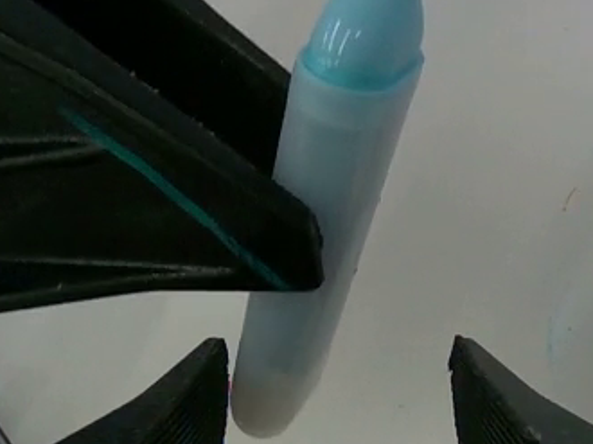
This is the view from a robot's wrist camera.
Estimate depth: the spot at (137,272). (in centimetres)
Looks like 11 centimetres.
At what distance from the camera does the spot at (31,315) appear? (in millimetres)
522 millimetres or so.
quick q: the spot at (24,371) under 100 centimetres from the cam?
Yes.
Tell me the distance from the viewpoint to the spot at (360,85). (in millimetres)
The camera is 89 millimetres from the spot at (360,85).
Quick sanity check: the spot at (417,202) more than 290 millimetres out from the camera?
Yes.
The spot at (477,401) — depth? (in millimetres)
It's roughly 118 millimetres from the lens.
